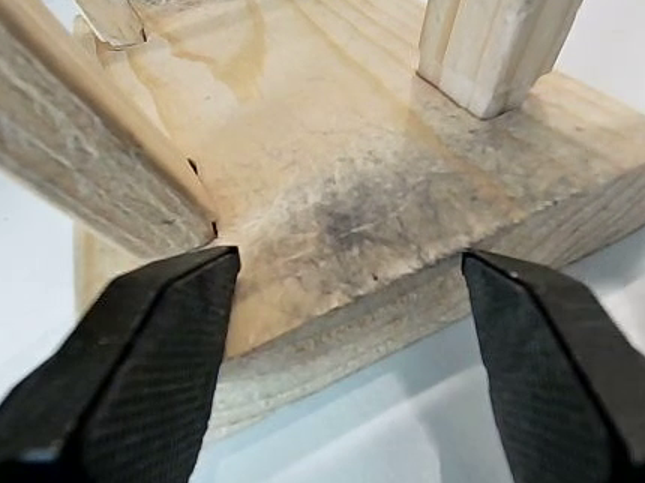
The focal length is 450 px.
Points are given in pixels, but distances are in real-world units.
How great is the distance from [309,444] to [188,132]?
0.350 feet

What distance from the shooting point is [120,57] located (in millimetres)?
214

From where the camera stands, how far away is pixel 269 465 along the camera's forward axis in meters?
0.111

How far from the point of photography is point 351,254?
103 millimetres

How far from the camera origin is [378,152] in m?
0.129

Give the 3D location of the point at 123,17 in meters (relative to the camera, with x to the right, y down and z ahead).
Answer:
(-0.093, -0.106, 0.216)

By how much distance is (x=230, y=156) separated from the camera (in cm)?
14.1

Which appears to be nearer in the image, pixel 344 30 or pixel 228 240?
pixel 228 240

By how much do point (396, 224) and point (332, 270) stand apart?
0.064ft

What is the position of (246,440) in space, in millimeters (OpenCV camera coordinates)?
(-18, 49, 114)

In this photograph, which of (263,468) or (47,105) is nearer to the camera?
(47,105)

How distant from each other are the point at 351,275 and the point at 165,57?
0.159 m

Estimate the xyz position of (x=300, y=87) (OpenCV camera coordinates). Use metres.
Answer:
(-0.008, -0.056, 0.165)

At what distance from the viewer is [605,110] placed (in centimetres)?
12.2

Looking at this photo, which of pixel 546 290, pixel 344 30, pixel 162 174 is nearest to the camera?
pixel 546 290

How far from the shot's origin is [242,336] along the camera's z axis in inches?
3.75

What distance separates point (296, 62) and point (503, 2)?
0.292 ft

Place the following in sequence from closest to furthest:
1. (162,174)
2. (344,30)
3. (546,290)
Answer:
(546,290) < (162,174) < (344,30)

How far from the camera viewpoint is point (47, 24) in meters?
0.078

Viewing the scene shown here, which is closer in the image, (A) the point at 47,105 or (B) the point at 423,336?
(A) the point at 47,105

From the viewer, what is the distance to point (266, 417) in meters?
0.115

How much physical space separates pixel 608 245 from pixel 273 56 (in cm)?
14.3

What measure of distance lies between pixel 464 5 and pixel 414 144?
0.042m
